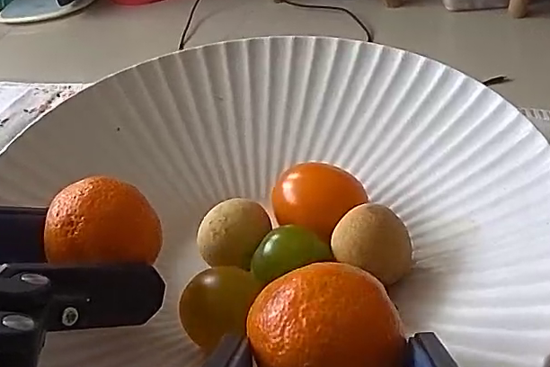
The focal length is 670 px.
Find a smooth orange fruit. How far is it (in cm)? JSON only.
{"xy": [317, 197], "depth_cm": 22.4}
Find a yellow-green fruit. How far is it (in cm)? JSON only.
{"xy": [217, 301], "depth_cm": 19.3}
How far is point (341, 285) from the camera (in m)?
0.135
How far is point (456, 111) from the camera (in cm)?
25.2
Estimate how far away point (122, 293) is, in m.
0.174
